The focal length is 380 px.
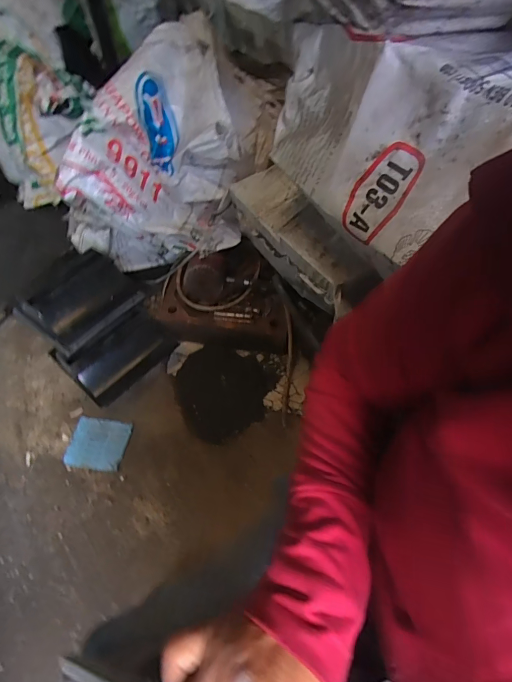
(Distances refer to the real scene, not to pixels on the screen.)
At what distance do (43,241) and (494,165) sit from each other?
63.60 inches

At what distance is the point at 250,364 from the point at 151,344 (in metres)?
0.266

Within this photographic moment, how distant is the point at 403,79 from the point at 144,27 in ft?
3.816

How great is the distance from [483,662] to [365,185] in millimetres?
505

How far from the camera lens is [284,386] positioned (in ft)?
3.207

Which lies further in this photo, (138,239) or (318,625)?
(138,239)

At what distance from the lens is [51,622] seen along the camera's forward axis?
2.386ft

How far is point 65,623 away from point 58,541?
153mm

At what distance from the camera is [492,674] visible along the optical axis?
180 mm

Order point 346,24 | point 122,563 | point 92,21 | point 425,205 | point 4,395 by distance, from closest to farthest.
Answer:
point 425,205 → point 346,24 → point 122,563 → point 4,395 → point 92,21

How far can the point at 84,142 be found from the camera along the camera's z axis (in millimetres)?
812

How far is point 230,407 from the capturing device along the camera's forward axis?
97.1 centimetres

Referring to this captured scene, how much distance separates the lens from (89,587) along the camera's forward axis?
0.759 meters

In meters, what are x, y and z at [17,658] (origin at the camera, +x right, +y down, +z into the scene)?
(-0.435, 0.581, 0.698)

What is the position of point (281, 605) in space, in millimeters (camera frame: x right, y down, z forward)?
(17, 175, 252)

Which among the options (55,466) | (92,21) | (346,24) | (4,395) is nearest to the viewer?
(346,24)

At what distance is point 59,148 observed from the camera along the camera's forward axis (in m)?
1.371

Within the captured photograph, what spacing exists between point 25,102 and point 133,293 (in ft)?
2.888

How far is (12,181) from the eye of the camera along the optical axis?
1.518 m

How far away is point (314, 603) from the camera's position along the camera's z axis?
25.1 centimetres

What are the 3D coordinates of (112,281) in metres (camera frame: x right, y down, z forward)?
(-0.372, -0.153, 0.995)

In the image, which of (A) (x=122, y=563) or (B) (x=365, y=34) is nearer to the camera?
(B) (x=365, y=34)

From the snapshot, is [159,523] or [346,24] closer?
[346,24]
